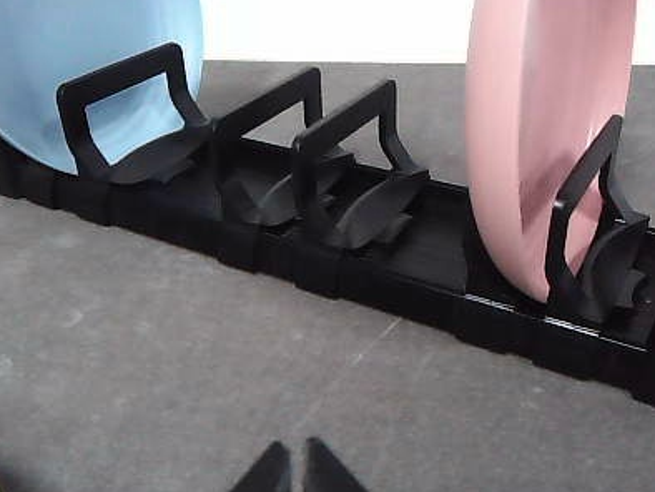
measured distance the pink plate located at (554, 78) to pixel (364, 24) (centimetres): 34.6
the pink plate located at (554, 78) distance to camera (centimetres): 38.0
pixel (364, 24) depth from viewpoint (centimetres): 69.6
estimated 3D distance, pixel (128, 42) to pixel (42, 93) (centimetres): 8.1
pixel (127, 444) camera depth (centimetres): 28.6
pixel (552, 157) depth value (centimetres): 39.4
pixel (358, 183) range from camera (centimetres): 45.8
